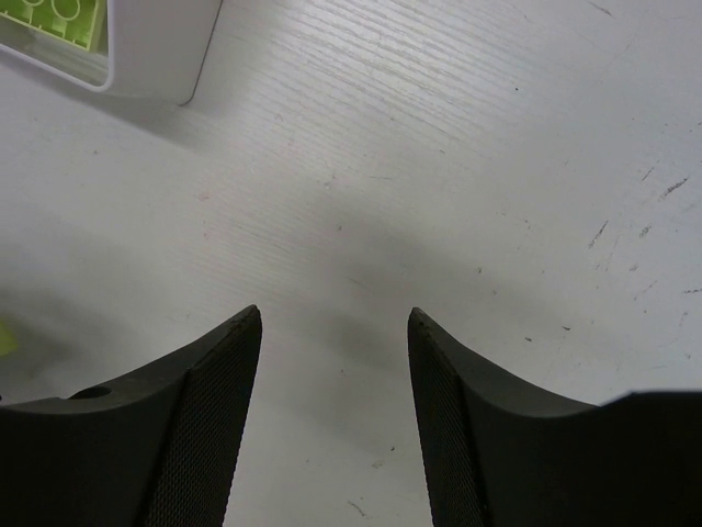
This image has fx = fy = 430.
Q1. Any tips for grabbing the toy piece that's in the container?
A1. Come in from above and keep the fingers clear of the container's walls, then grip the piece by its sides.

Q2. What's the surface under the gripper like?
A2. It's a pale, whitish surface with a faint wood-grain texture and a bunch of dark scratches and specks.

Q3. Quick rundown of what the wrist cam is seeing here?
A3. Two dark gripper fingers come in from the bottom, open with nothing between them. A white bin with a lime green toy brick inside is cut off at the top left, and a bit of something yellow-green shows at the left edge. The rest is mostly bare, scuffed surface.

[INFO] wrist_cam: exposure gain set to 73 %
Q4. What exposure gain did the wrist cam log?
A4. It logged an exposure gain of 73 %.

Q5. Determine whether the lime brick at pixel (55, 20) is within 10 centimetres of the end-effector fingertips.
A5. no

